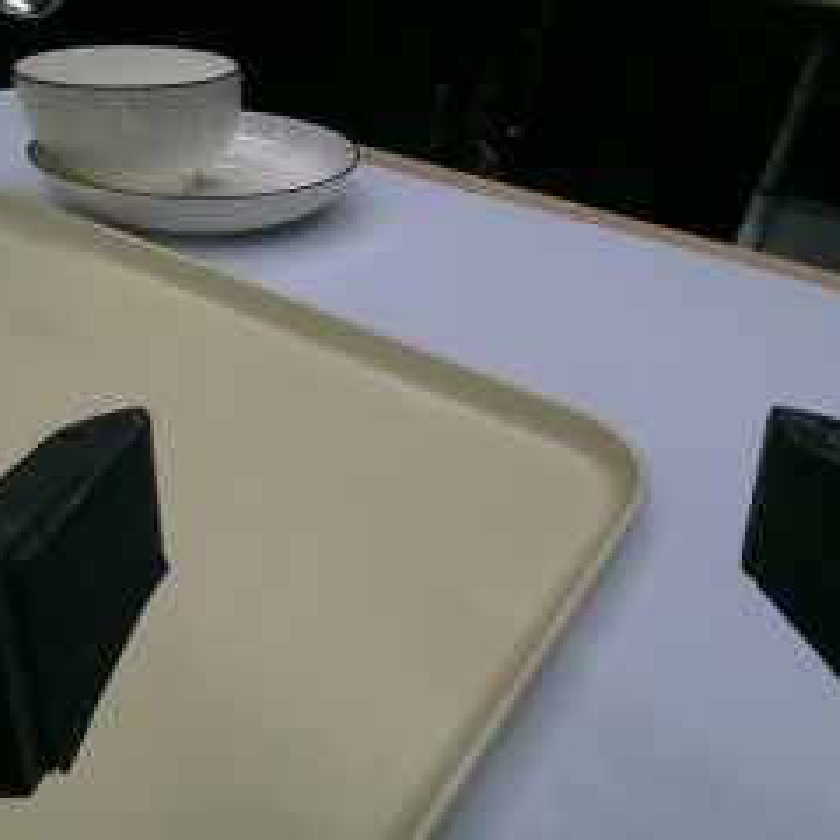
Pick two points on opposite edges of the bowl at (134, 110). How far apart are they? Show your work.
Physical size ≈ 9.9 cm
Edges: (29, 120), (236, 120)
Apparent size = 236 - 29 = 207 px
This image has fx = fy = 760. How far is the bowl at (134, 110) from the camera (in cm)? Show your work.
Distance from the camera = focal length × physical size / apparent size = 760 × 9.9 / 207 = 36.3 cm
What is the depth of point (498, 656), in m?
0.184
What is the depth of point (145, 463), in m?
0.093
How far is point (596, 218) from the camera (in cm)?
52.0
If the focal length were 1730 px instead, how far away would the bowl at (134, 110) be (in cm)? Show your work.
Distance from the camera = focal length × physical size / apparent size = 1730 × 9.9 / 207 = 82.7 cm
